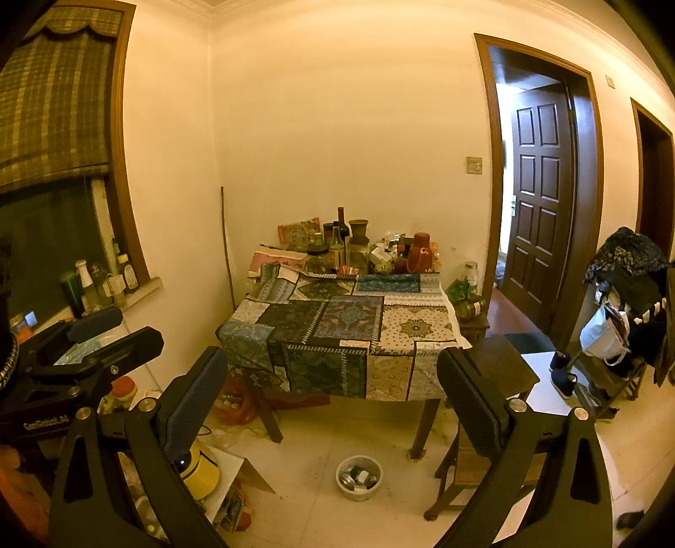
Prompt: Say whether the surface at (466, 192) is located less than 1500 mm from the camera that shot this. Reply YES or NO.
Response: YES

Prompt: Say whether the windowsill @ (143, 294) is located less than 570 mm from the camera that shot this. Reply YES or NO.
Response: NO

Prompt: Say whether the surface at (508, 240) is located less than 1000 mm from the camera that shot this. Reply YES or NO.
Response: NO

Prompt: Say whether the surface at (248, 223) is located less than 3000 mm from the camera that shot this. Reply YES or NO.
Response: YES

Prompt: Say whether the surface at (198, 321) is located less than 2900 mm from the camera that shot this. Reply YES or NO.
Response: YES

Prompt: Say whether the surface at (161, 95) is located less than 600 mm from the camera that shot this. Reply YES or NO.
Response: NO

